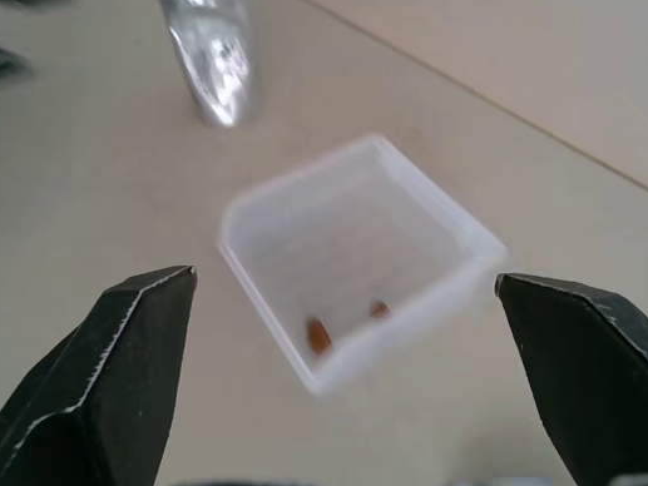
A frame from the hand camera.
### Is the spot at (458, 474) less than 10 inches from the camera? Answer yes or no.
Yes.

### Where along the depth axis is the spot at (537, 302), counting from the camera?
3.6 inches or so.

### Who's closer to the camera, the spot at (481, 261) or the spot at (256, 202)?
It's the spot at (481, 261).

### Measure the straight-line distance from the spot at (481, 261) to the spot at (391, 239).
Roughly 2.0 inches.

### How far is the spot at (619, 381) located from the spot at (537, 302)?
Just about 0.9 inches.

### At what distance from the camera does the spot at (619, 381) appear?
It's 2.7 inches away.

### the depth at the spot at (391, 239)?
It's 11.1 inches away.

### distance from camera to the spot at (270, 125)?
About 13.9 inches from the camera.

